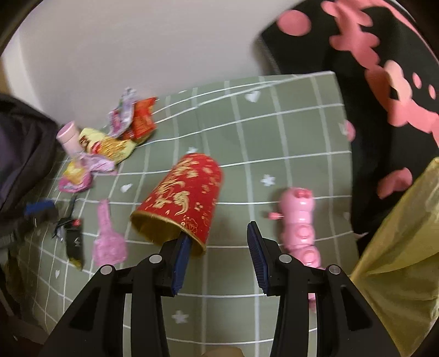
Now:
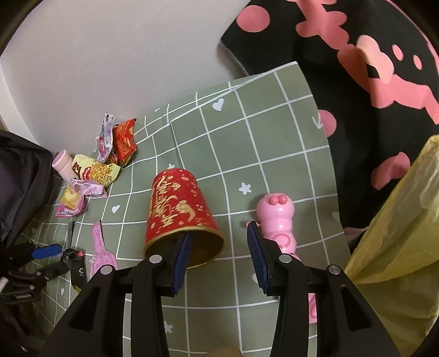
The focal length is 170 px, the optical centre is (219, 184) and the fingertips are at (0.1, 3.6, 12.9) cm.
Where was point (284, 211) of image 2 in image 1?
[307, 204]
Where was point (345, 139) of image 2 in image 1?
[360, 148]
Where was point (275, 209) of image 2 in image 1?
[298, 202]
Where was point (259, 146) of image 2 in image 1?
[287, 141]
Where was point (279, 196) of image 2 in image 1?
[304, 190]
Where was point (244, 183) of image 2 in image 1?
[268, 175]
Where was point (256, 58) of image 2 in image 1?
[289, 59]
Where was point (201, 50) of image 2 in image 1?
[238, 41]
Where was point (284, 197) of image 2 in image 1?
[308, 192]
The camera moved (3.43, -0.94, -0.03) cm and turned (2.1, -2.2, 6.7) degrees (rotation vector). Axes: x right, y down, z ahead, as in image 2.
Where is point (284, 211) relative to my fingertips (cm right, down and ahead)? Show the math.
Match in image 1: (307, 204)
Lens distortion: too large to triangulate
Depth by eye ≈ 14.6 cm
Right of the camera ≈ 5.9 cm
Down from the camera ≈ 2.4 cm
Offset = (right, down, depth) - fingertips = (5.9, 2.4, 14.6) - (0.1, 3.6, 12.9) = (5.8, -1.2, 1.7) cm
Is that point where the fingertips would close? no
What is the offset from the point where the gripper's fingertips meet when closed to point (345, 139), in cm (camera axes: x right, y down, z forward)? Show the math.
Match in image 1: (360, 148)
Lens distortion: too large to triangulate
Depth by eye ≈ 15.8 cm
Right of the camera ≈ 15.2 cm
Down from the camera ≈ -5.4 cm
Offset = (right, down, depth) - fingertips = (15.2, -5.4, 15.8) - (0.1, 3.6, 12.9) = (15.1, -9.0, 2.9) cm
Is that point where the fingertips would close? no
